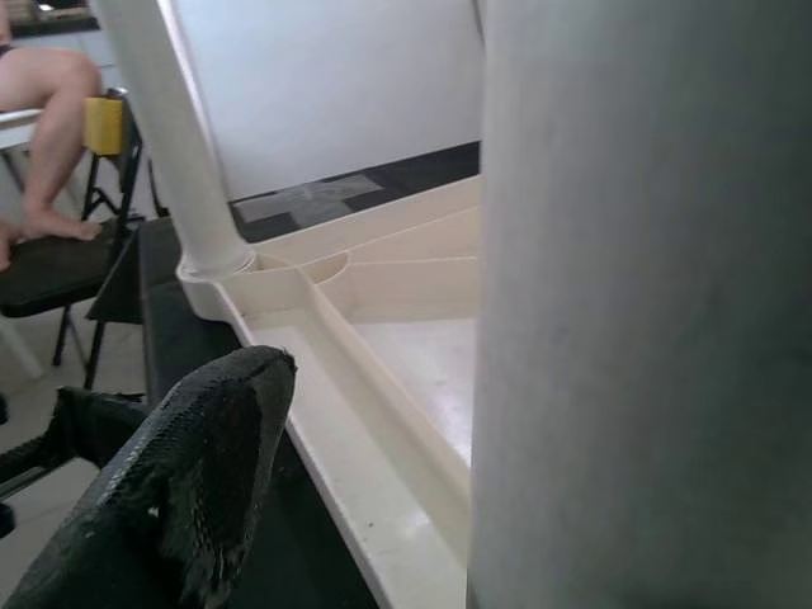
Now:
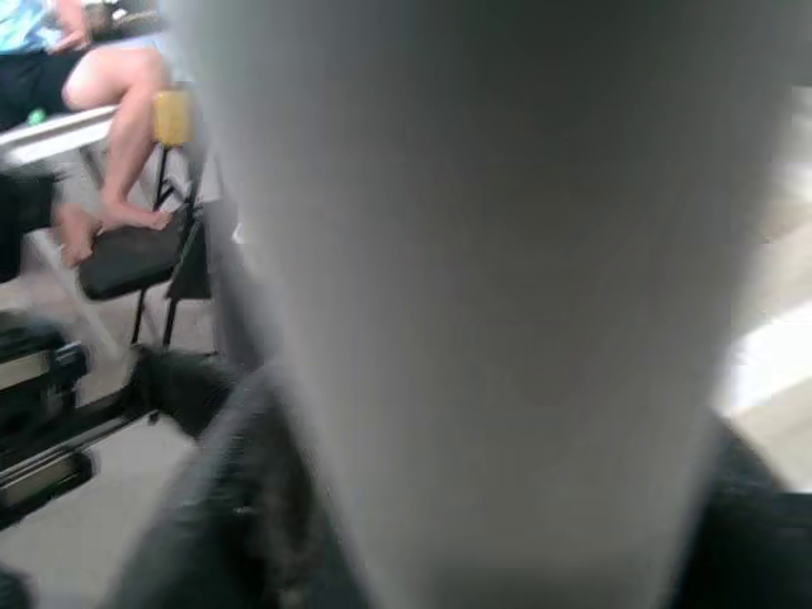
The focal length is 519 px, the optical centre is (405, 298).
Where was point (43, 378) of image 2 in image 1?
out of view
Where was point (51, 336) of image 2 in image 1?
out of view
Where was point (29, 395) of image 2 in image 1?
out of view
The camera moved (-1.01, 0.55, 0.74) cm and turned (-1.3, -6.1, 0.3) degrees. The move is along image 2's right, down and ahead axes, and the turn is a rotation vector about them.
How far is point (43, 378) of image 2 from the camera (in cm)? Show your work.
Match in image 1: out of view, so can't triangulate
Estimated depth ≈ 15.8 cm
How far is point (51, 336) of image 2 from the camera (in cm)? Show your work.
Match in image 1: out of view, so can't triangulate
Estimated depth ≈ 16.3 cm
